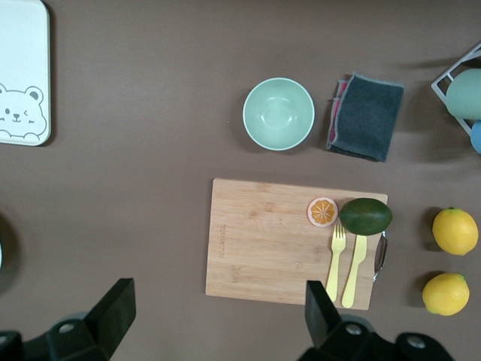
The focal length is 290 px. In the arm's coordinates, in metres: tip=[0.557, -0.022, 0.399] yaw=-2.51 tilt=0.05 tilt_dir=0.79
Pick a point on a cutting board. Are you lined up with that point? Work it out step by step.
Cutting board: at (267, 239)
Going straight down, the gripper lands at: (243, 188)
Error right in the image ≈ 0.043 m
Error up in the image ≈ -0.101 m
Image right, in the arm's axes = (cos(yaw), sin(yaw)) = (cos(-2.51), sin(-2.51)) = (-0.807, -0.590)
Image up, in the arm's axes = (-sin(yaw), cos(yaw)) = (0.590, -0.807)
Move = error right · image right + error up · image up = 0.043 · (-0.807, -0.590) + (-0.101) · (0.590, -0.807) = (-0.094, 0.056) m
New position = tip + move = (0.557, -0.022) + (-0.094, 0.056) = (0.463, 0.034) m
Length of the move = √((-0.094)² + 0.056²) = 0.109 m
Lined up (within 0.02 m)? 0.109 ≥ 0.02, so no
